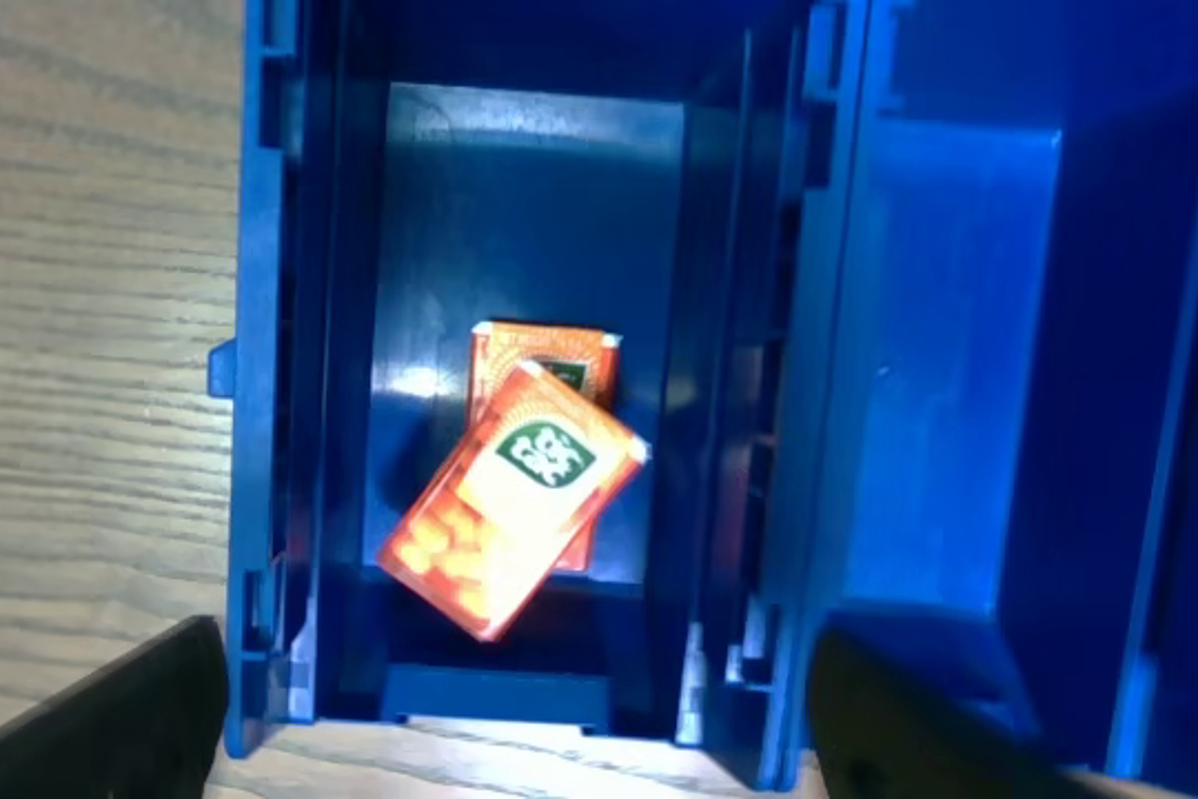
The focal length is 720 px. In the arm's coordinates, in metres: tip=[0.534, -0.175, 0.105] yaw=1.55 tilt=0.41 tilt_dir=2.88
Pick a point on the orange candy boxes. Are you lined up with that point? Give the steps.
Orange candy boxes: pixel (515, 509)
Going straight down, the gripper lands at: (493, 551)
Offset right in the image ≈ 0.005 m
Offset up in the image ≈ 0.009 m
Image right, in the arm's axes = (cos(yaw), sin(yaw)) = (cos(1.55), sin(1.55)) = (0.021, 1.000)
Image up, in the arm's axes = (-sin(yaw), cos(yaw)) = (-1.000, 0.021)
Move = offset right × image right + offset up × image up = 0.005 × (0.021, 1.000) + 0.009 × (-1.000, 0.021) = (-0.009, 0.005) m
Target = tip + move = (0.534, -0.175) + (-0.009, 0.005) = (0.525, -0.170) m
Length of the move = √((-0.009)² + 0.005²) = 0.010 m
Lined up (within 0.02 m)? 0.010 < 0.02, so yes
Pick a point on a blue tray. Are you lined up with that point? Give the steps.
Blue tray: pixel (271, 334)
Going straight down, the gripper lands at: (493, 551)
Offset right in the image ≈ -0.034 m
Offset up in the image ≈ 0.045 m
Image right, in the arm's axes = (cos(yaw), sin(yaw)) = (cos(1.55), sin(1.55)) = (0.021, 1.000)
Image up, in the arm's axes = (-sin(yaw), cos(yaw)) = (-1.000, 0.021)
Move = offset right × image right + offset up × image up = -0.034 × (0.021, 1.000) + 0.045 × (-1.000, 0.021) = (-0.046, -0.033) m
Target = tip + move = (0.534, -0.175) + (-0.046, -0.033) = (0.488, -0.208) m
Length of the move = √((-0.046)² + (-0.033)²) = 0.057 m
Lined up (within 0.02 m)? 0.057 ≥ 0.02, so no
